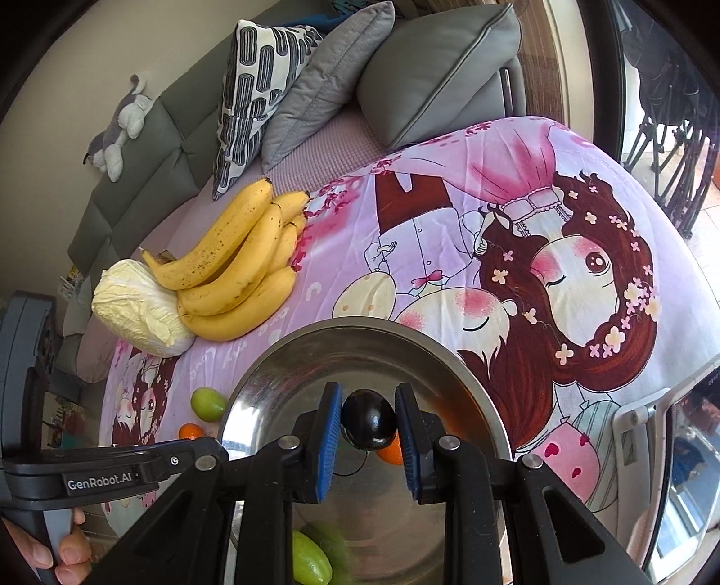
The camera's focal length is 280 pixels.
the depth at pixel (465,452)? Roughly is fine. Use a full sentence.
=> The range from the camera to pixel (465,452) is 7 centimeters.
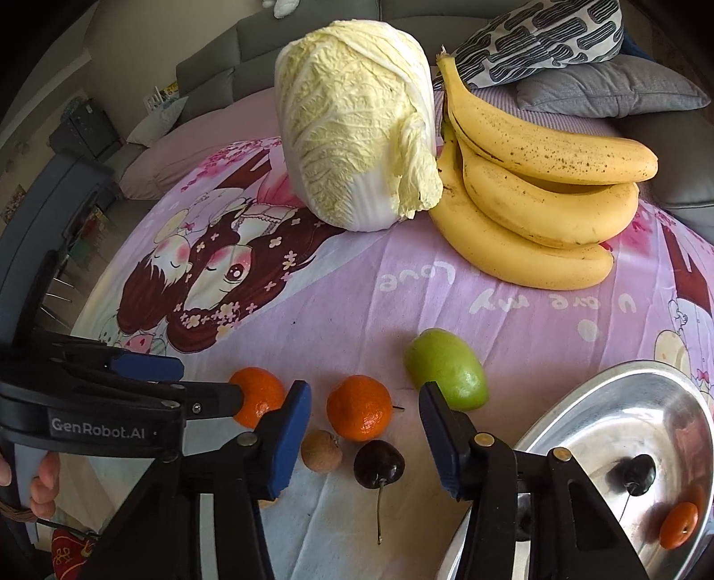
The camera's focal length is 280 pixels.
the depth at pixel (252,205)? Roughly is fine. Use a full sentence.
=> The range from the camera to pixel (252,205) is 29 centimeters.
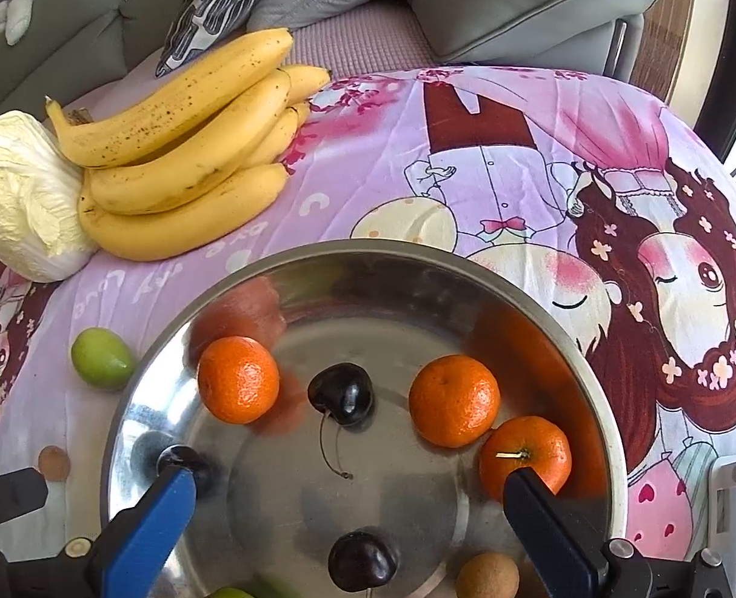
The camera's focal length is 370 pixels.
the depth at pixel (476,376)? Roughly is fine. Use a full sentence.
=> The range from the camera to pixel (476,376) is 14 centimeters.
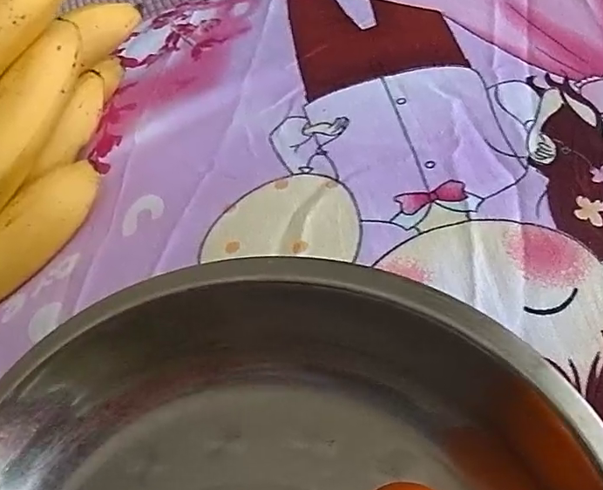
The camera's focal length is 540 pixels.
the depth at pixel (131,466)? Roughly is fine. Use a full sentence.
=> The range from the camera to pixel (131,466) is 16 centimeters.
